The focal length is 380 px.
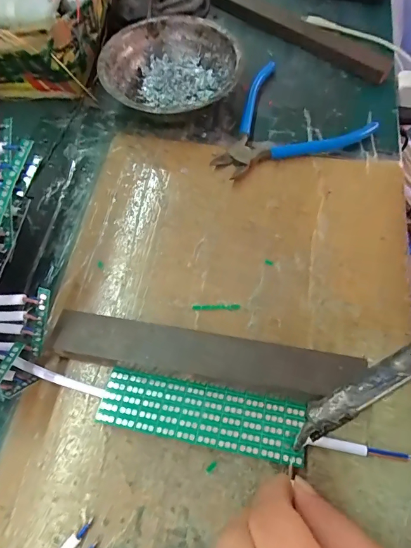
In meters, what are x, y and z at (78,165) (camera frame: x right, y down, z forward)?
(-0.114, -0.098, 0.341)

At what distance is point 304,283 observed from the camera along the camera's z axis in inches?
11.20

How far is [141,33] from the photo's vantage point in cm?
36.5

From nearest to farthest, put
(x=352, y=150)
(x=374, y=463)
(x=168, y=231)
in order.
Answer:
(x=374, y=463) → (x=168, y=231) → (x=352, y=150)

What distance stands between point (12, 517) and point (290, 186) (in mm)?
304

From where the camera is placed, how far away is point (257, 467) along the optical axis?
23.2 centimetres

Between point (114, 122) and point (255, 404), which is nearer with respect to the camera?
point (255, 404)

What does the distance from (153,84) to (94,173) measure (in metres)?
0.112

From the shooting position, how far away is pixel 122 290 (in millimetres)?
283

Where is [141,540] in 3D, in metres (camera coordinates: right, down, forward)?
(-0.037, 0.154, 0.218)

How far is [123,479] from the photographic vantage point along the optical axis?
0.233m

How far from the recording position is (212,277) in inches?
11.33

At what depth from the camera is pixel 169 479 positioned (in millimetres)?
231

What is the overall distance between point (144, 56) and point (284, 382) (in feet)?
1.094

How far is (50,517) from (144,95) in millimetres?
350

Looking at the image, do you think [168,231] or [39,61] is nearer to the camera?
[168,231]

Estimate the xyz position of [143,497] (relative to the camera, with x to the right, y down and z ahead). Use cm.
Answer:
(-3.7, 13.4, 22.8)

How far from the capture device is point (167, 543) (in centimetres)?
21.8

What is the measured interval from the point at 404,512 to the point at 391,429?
45 mm

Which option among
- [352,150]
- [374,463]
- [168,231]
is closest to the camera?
[374,463]

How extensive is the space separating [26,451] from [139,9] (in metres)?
0.427

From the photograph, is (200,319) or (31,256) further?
(31,256)

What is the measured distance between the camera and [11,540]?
22.0 cm
